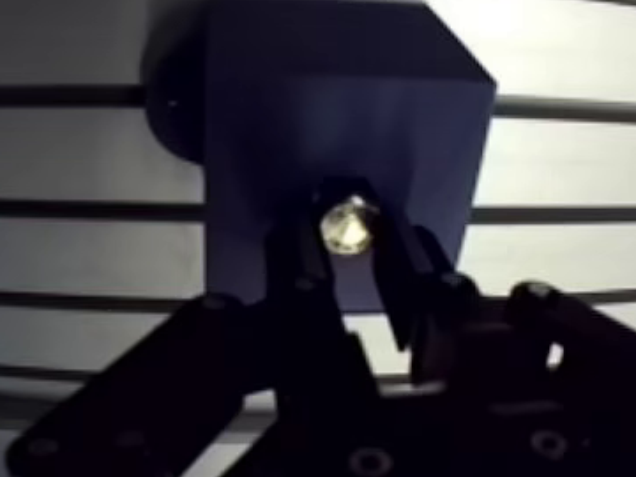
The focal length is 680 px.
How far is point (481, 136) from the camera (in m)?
0.17
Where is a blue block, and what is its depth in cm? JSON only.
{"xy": [340, 122], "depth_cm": 16.8}
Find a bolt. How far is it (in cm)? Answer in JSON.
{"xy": [348, 223], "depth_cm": 16.9}
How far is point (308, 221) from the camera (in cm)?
16.6
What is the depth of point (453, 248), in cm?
18.4
